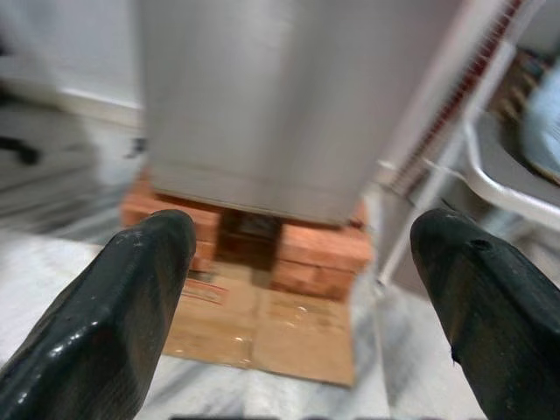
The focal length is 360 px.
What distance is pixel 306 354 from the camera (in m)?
0.821

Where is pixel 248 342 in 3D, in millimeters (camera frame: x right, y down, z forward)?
(-76, 303, 812)

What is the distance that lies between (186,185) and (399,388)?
2.200ft

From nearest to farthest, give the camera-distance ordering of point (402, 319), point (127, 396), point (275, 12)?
1. point (127, 396)
2. point (275, 12)
3. point (402, 319)

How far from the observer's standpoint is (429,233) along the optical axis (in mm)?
94

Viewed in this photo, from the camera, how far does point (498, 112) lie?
0.950 meters

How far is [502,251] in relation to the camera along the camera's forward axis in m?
0.072

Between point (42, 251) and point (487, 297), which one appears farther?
point (42, 251)

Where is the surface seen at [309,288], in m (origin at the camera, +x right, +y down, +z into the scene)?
(0.068, 0.198, 0.898)

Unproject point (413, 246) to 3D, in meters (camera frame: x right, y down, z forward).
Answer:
(0.038, 0.011, 0.103)

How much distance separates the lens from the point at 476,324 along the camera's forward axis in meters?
0.072

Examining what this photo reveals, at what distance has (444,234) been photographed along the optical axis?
0.087 metres

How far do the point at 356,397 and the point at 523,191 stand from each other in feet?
1.871

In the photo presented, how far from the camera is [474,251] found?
74mm

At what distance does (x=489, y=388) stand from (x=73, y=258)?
96.0 cm

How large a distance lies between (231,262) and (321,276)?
0.795 ft

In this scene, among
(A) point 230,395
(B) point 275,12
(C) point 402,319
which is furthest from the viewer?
(C) point 402,319

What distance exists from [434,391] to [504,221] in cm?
63.8

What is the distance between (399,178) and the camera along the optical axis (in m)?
1.272

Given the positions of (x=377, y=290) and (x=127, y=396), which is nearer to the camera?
(x=127, y=396)

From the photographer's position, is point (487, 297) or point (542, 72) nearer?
point (487, 297)

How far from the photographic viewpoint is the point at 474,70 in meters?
0.967

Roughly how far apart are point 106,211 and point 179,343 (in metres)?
0.424
